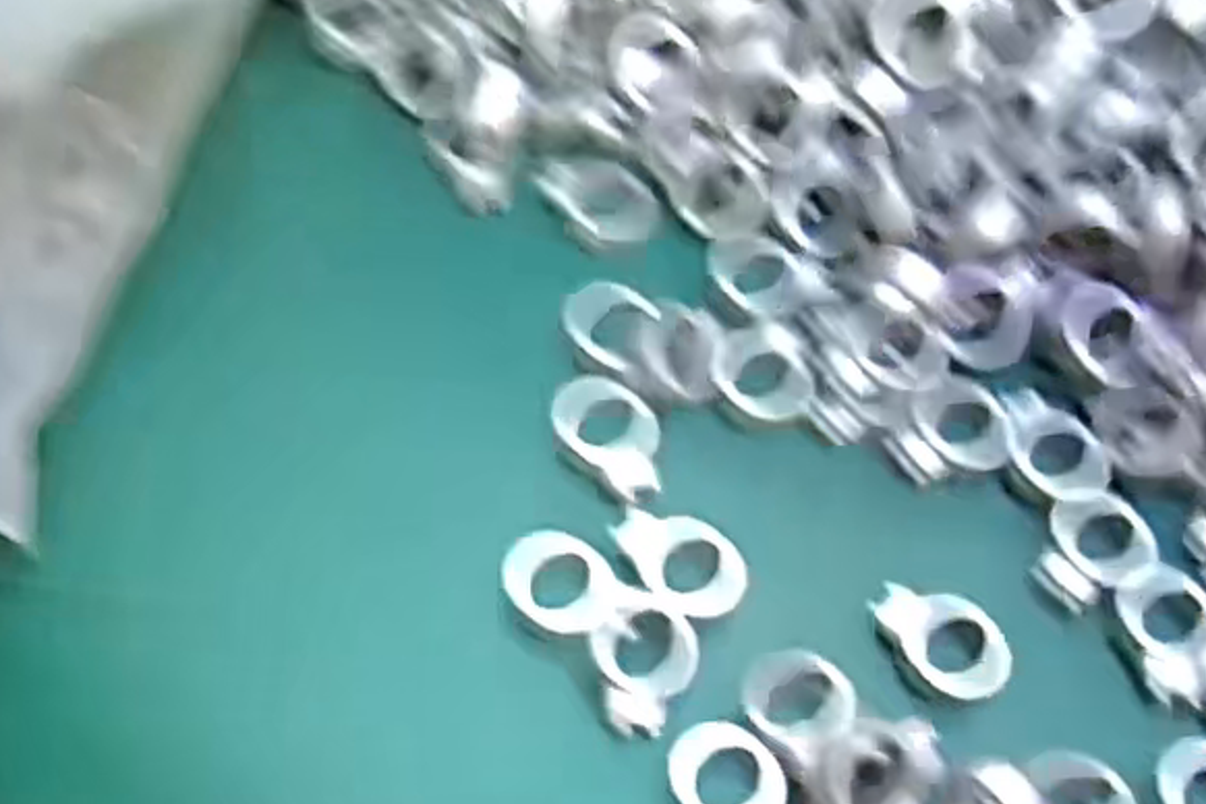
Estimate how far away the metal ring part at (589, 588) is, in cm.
34.2
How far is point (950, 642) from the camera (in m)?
0.338
